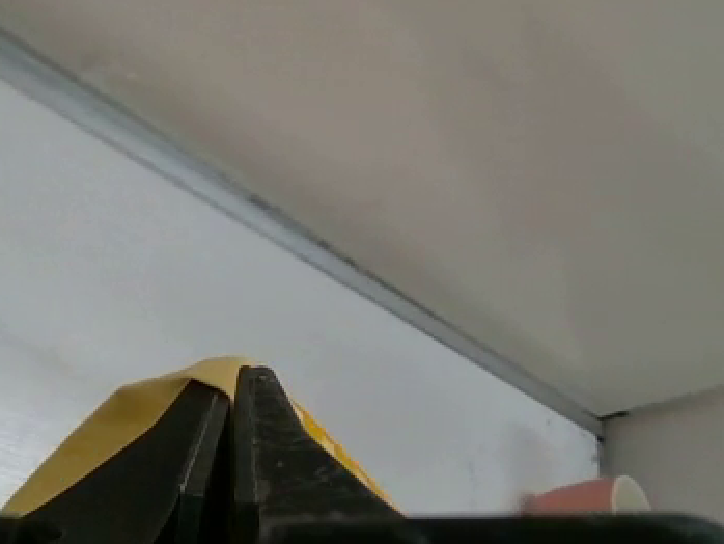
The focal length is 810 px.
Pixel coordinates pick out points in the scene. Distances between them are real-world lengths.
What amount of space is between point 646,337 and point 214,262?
19.94 inches

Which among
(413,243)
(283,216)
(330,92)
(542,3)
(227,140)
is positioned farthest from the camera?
(413,243)

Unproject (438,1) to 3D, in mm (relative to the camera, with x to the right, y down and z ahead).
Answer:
(47, -172, 528)

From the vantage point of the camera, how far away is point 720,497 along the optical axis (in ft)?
3.238

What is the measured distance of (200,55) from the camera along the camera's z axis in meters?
0.570

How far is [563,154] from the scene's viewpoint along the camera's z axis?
0.654 metres

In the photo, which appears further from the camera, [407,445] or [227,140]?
[407,445]

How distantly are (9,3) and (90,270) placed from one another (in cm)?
19.0

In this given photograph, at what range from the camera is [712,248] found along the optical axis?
76.0 cm

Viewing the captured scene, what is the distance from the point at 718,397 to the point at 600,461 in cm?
15.8

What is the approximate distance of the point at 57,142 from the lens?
0.560m

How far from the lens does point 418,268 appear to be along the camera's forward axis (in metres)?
0.809

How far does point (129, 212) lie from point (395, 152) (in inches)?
8.48

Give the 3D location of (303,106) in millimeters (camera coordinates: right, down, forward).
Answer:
(-45, -124, 615)

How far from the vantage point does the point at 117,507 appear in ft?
0.258

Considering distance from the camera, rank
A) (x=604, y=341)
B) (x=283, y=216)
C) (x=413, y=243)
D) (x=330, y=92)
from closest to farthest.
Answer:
(x=330, y=92) < (x=283, y=216) < (x=413, y=243) < (x=604, y=341)

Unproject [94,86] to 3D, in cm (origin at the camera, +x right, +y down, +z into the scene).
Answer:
(-20.2, -14.0, 59.6)

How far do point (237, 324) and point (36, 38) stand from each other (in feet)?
0.853

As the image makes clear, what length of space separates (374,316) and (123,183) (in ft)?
0.940

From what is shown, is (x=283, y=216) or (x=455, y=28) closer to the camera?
(x=455, y=28)

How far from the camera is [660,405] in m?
1.067

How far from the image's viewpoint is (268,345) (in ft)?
2.158
